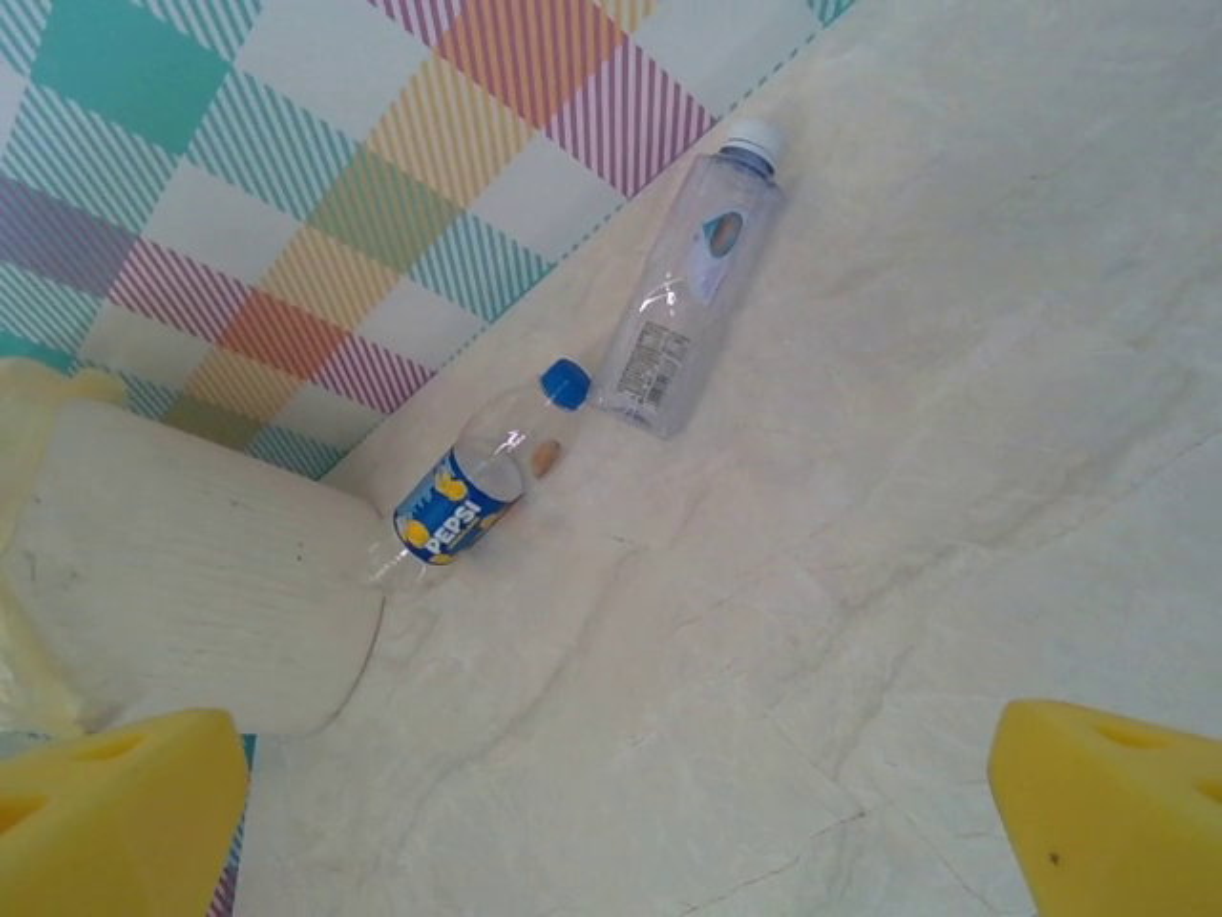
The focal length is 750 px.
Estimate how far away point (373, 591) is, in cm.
62.8
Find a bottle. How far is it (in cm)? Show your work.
Location: (663, 348)
Edge pixels: (632, 422), (761, 122)
Span in pixels = √((761 − 632)² + (422 − 122)²) = 327 px
Actual span ≈ 18.0 cm
Depth = focal length × actual span / span in pixels = 750 × 18.0 / 327 = 41.3 cm
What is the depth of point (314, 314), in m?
0.649
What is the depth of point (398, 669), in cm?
58.3
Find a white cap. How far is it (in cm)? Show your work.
Location: (757, 138)
Edge pixels: (731, 127), (783, 153)
Span in pixels = √((783 − 731)² + (153 − 127)²) = 58 px
Actual span ≈ 3.2 cm
Depth = focal length × actual span / span in pixels = 750 × 3.2 / 58 = 41.4 cm
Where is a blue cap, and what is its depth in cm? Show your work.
Location: (566, 383)
Edge pixels: (550, 368), (584, 402)
Span in pixels = √((584 − 550)² + (402 − 368)²) = 48 px
Actual span ≈ 3.0 cm
Depth = focal length × actual span / span in pixels = 750 × 3.0 / 48 = 46.9 cm
